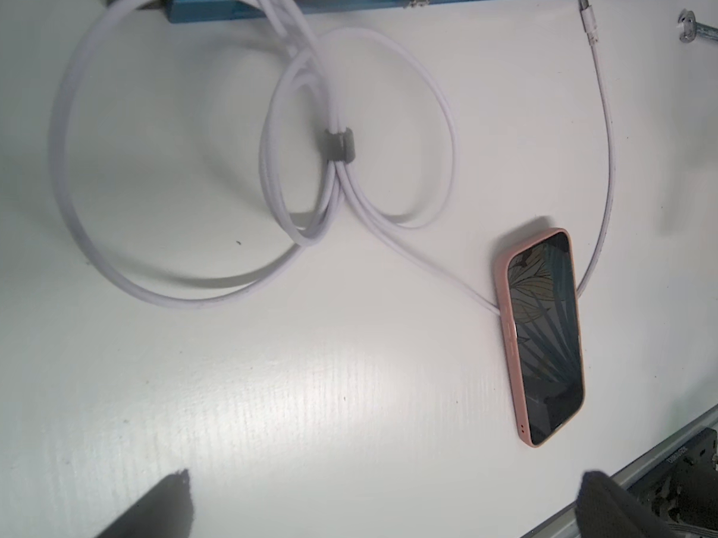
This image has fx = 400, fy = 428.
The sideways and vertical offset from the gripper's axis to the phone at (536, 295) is 11 cm right and 6 cm down.
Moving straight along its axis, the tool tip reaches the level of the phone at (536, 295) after 19 cm.
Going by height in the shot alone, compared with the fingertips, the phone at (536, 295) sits higher.
